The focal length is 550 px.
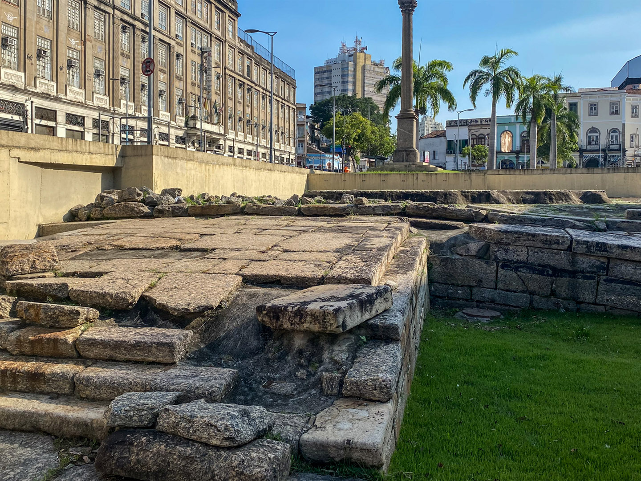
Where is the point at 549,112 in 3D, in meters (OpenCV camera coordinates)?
(16.03, -8.96, 39.49)

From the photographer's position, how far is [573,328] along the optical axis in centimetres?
575

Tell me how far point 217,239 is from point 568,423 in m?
4.65

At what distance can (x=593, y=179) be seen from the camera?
64.0 ft

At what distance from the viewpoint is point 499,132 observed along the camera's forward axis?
6342 centimetres

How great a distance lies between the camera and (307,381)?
3.45 m

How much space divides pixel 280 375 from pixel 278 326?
320mm

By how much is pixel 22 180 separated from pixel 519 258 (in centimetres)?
806

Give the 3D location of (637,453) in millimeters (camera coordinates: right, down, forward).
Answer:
(1728, 1162, 3105)

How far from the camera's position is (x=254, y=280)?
4.83 m

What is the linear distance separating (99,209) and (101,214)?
0.53 ft

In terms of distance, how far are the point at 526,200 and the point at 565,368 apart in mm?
11762

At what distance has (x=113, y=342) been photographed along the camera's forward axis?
354 cm

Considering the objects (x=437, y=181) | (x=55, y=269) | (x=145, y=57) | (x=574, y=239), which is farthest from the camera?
(x=145, y=57)

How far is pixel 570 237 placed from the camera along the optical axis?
6712 millimetres

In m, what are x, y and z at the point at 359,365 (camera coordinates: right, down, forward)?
(0.23, 0.76, 3.36)

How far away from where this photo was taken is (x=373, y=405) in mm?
3050

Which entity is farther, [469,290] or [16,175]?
[16,175]

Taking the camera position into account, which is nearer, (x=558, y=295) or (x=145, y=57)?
(x=558, y=295)

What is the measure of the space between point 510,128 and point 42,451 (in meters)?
65.3

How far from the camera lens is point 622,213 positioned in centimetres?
1182

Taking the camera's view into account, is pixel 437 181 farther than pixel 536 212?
Yes

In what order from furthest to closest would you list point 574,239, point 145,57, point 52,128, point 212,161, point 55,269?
point 145,57
point 52,128
point 212,161
point 574,239
point 55,269
